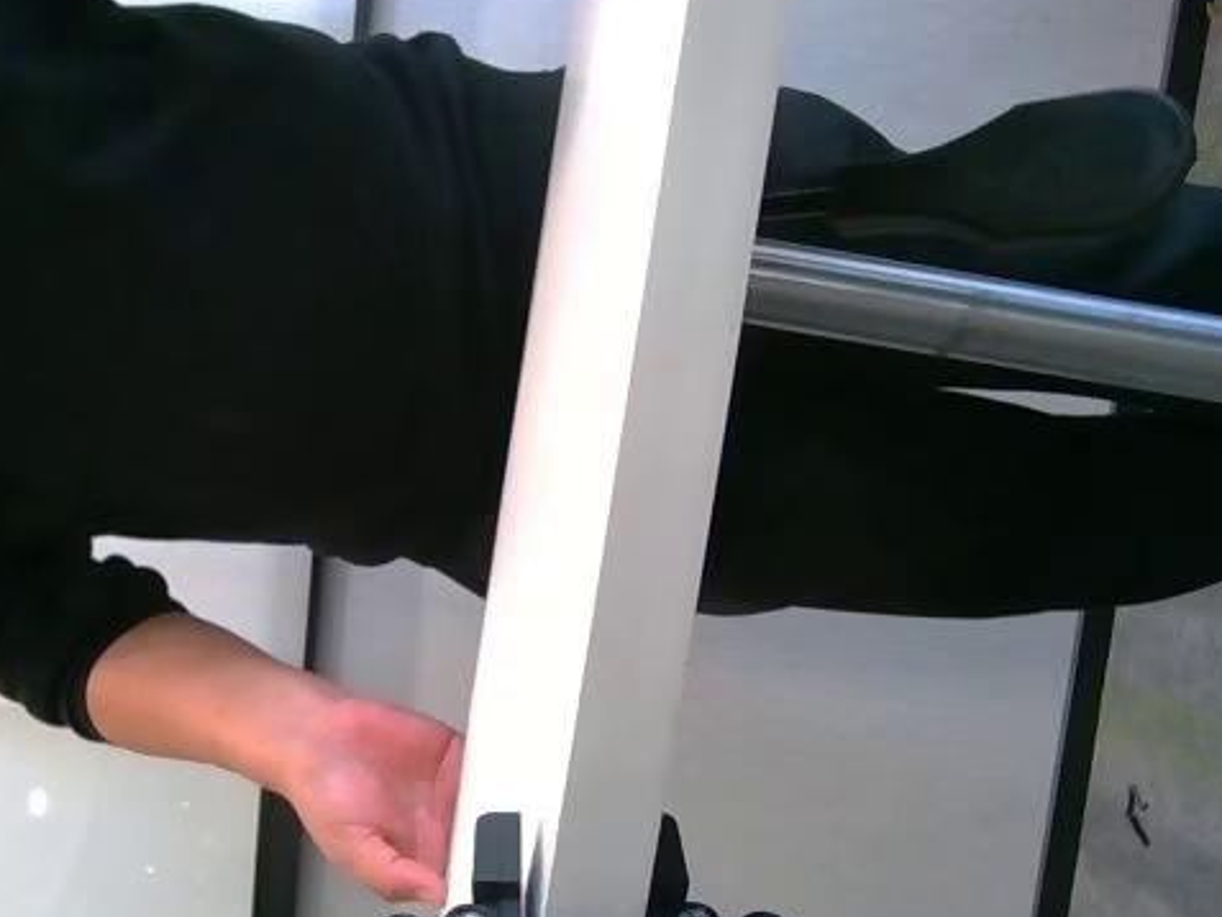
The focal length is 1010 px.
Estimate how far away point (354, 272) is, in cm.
56.3
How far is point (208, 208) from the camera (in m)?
0.528
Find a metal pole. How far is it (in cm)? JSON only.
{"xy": [1090, 339], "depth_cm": 33.2}
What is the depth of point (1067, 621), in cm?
129.2
